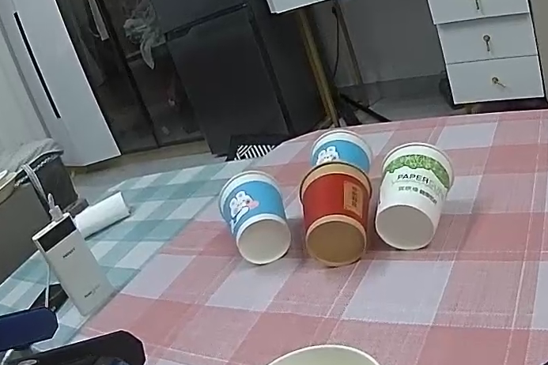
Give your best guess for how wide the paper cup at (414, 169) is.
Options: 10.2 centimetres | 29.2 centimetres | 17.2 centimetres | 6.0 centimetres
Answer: 6.0 centimetres
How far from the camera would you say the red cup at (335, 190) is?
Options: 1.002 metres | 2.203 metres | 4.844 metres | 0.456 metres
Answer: 0.456 metres
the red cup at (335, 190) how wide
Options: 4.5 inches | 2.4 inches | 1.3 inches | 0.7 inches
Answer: 2.4 inches
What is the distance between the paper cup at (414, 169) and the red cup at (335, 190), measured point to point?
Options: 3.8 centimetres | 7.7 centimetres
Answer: 7.7 centimetres
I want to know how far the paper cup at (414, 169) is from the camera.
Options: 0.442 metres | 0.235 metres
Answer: 0.442 metres
